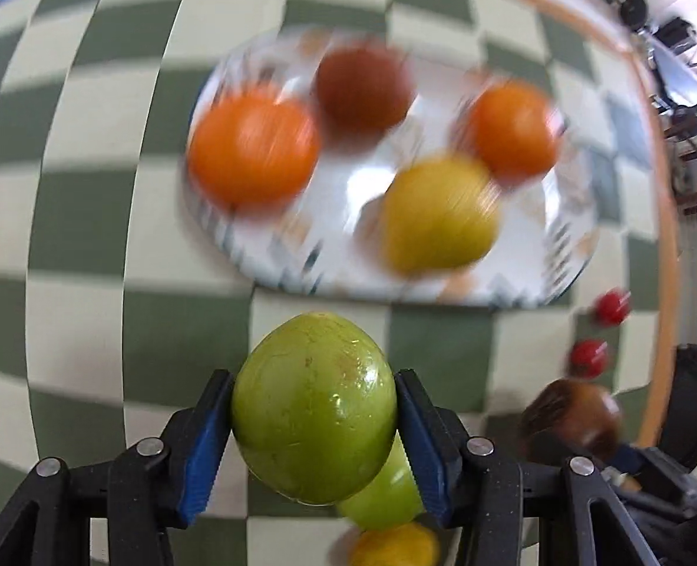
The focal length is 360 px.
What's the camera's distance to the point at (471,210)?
15.6 centimetres
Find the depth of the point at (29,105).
16.5 centimetres
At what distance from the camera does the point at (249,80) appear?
18.4 centimetres
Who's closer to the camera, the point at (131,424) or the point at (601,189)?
The point at (131,424)
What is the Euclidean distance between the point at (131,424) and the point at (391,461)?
15.8 centimetres
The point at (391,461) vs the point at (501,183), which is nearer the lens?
The point at (391,461)
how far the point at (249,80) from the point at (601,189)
30.1 centimetres
